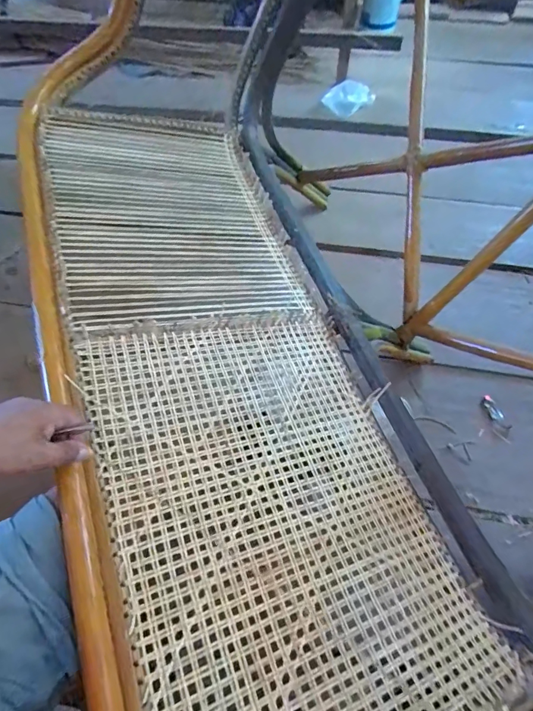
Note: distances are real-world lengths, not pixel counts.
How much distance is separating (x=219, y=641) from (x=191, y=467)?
0.164 meters

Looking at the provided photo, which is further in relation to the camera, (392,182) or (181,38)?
(181,38)

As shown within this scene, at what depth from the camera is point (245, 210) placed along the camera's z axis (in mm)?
770

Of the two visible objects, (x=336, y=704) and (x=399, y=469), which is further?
(x=399, y=469)

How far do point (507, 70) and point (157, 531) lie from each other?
226.6 cm

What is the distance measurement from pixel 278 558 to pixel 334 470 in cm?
12.8

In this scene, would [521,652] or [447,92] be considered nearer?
[521,652]

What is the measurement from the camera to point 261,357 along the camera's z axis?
57.5 cm

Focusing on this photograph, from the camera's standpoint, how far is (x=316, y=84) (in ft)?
5.157

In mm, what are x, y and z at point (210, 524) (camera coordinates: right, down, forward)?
(-58, 175, 423)

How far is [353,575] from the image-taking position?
1.404 feet

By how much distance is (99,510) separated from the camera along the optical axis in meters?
0.402

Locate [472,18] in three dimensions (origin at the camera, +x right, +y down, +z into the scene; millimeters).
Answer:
(956, -1562, 1894)

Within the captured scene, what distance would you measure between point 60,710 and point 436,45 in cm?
208.1

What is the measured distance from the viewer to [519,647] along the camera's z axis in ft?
1.370

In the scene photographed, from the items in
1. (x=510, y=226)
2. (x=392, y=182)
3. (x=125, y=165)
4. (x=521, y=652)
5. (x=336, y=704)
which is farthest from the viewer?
(x=392, y=182)

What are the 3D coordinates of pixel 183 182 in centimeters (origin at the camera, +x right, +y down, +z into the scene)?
(-15.1, -31.6, 76.0)

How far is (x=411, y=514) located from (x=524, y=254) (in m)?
0.898

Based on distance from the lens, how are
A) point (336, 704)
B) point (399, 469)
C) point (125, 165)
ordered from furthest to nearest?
point (125, 165)
point (399, 469)
point (336, 704)

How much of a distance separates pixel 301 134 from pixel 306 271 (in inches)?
39.29

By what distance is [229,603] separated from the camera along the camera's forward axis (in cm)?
38.4

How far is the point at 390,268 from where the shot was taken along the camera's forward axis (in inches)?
42.00

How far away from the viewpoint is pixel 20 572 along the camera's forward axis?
1.243ft
